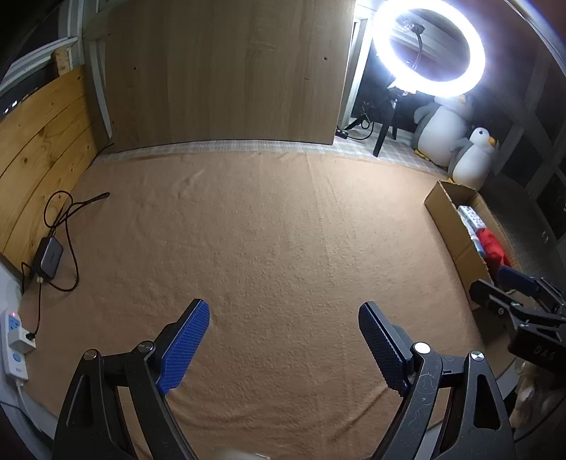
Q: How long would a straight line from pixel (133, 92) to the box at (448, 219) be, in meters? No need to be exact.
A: Roughly 0.71 meters in a straight line.
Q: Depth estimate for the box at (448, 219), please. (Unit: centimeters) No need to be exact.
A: Roughly 32 centimeters.
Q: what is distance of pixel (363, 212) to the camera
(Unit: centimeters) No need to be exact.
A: Somewhere near 35 centimeters.
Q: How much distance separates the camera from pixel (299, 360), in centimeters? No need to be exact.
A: Roughly 21 centimeters from the viewpoint.
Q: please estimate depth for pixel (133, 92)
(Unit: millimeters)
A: Around 314 millimeters.
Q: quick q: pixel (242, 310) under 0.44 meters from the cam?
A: yes
